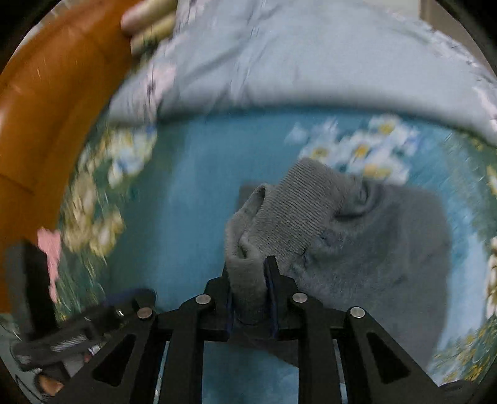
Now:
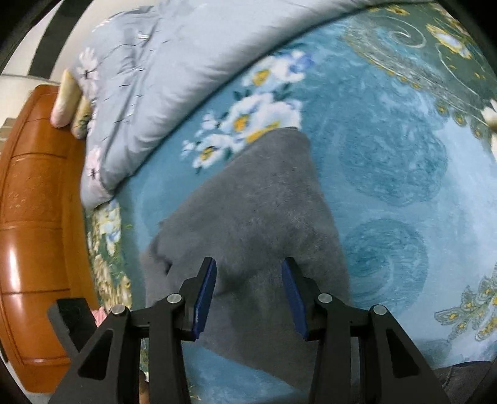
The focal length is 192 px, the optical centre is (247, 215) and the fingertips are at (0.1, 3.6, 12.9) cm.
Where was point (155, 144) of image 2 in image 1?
[252, 109]
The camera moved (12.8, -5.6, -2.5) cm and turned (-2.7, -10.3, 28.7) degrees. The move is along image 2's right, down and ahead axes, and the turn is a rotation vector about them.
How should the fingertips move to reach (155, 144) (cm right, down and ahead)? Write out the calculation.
Same point in image 1: (252, 109)
Lens distortion: too large to triangulate
Estimated depth ~ 26.7 cm
Right of the camera ~ -14.8 cm
Down from the camera ~ -11.2 cm
Offset = (right, down, depth) - fingertips = (-14.8, -11.2, 26.7) - (0.1, 3.6, 12.9) = (-14.9, -14.8, 13.8) cm
Between the fingers? no
